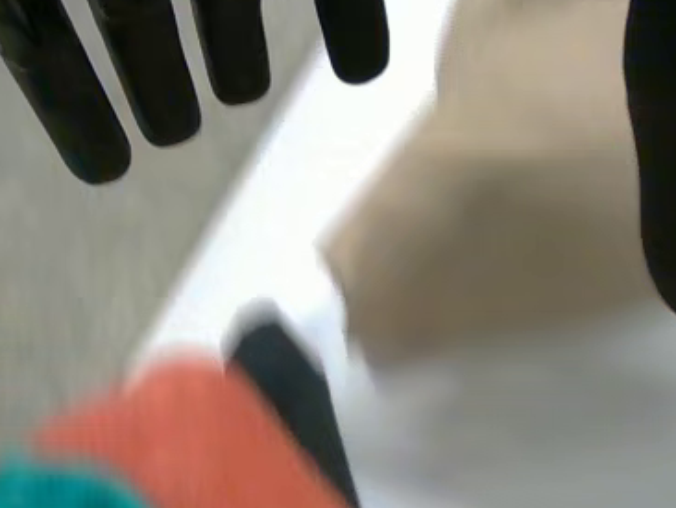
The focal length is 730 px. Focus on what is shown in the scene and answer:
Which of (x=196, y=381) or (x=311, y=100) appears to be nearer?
(x=196, y=381)

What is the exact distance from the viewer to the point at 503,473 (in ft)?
0.679

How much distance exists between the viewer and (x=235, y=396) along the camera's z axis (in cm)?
28.0

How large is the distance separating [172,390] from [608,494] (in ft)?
0.617

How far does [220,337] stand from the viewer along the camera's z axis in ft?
1.457

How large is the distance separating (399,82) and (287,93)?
215 mm

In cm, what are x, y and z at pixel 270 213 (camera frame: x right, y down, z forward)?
(-4.6, -2.8, 49.9)

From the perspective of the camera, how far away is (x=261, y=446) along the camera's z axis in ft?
0.821

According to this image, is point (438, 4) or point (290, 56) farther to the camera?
point (290, 56)

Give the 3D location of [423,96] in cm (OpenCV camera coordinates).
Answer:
(4.7, -8.6, 40.0)

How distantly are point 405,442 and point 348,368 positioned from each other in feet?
0.197

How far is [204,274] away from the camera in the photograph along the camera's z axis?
1.792 ft

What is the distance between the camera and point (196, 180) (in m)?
0.599

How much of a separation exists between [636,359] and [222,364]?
0.582 ft

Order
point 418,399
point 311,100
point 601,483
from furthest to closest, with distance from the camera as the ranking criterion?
point 311,100
point 418,399
point 601,483

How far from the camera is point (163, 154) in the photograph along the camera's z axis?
1.919 feet

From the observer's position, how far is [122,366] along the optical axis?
565mm

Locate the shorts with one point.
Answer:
(512, 229)
